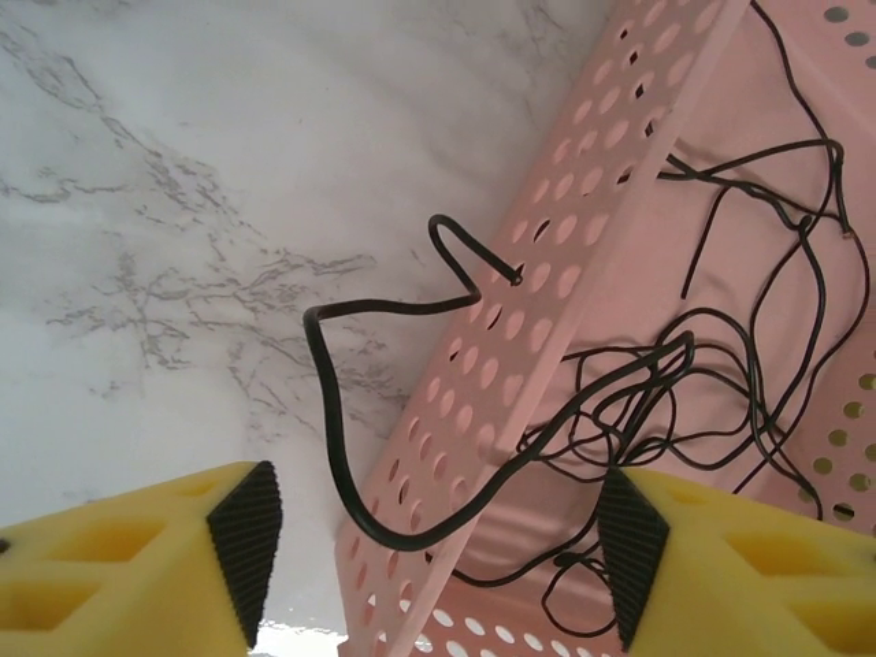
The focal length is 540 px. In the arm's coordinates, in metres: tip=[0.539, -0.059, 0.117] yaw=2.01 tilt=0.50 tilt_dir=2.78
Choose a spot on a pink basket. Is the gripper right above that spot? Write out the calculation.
Pink basket: at (682, 78)
Where the gripper would land: (339, 367)
Offset right in the image ~ 0.064 m
Offset up in the image ~ 0.080 m
Image right, in the arm's axes = (cos(yaw), sin(yaw)) = (cos(2.01), sin(2.01)) = (-0.425, 0.905)
Image up, in the arm's axes = (-sin(yaw), cos(yaw)) = (-0.905, -0.425)
Move = offset right * image right + offset up * image up = 0.064 * (-0.425, 0.905) + 0.080 * (-0.905, -0.425) = (-0.100, 0.024) m
Goal = tip + move = (0.539, -0.059) + (-0.100, 0.024) = (0.439, -0.035) m
Length of the move = sqrt((-0.100)**2 + 0.024**2) = 0.103 m
Lined up (within 0.02 m)? 0.103 >= 0.02, so no
